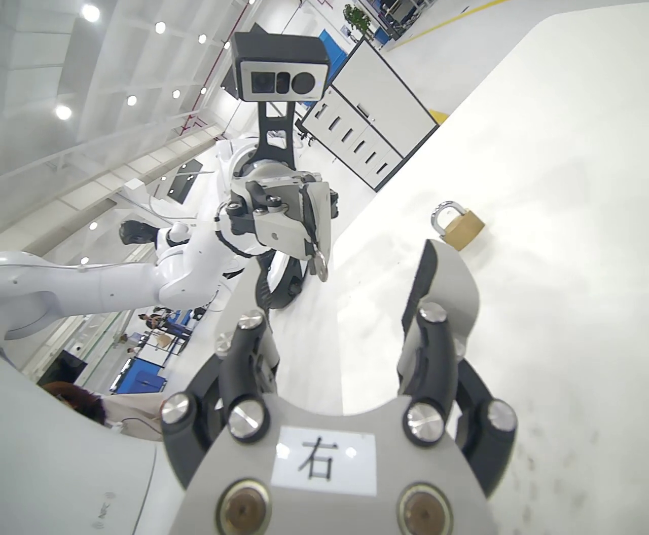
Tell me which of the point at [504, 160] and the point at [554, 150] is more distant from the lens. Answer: The point at [504, 160]
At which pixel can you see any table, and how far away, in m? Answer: [557, 152], 0.239 m
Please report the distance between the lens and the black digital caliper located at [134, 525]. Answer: Black digital caliper not found
